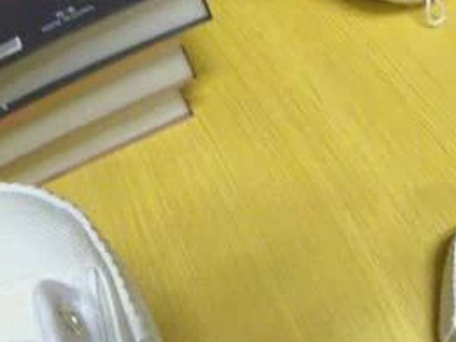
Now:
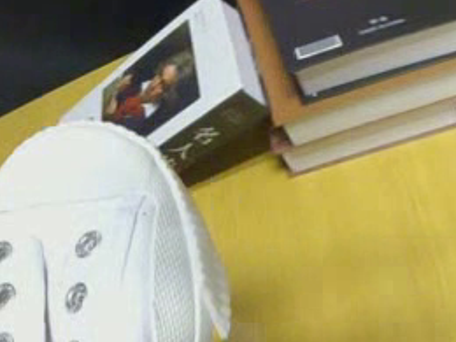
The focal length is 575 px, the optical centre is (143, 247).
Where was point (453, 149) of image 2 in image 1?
[181, 147]
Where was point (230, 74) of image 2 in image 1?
out of view
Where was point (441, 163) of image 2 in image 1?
[166, 165]
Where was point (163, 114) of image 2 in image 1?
out of view
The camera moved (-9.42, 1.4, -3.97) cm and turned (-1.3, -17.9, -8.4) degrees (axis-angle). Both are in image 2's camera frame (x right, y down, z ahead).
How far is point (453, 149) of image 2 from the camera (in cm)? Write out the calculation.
Match in image 1: (181, 147)
Lens distortion: too large to triangulate
Depth by eye ≈ 43.8 cm
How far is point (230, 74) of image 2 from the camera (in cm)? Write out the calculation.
Match in image 1: out of view, so can't triangulate
Depth by eye ≈ 44.6 cm
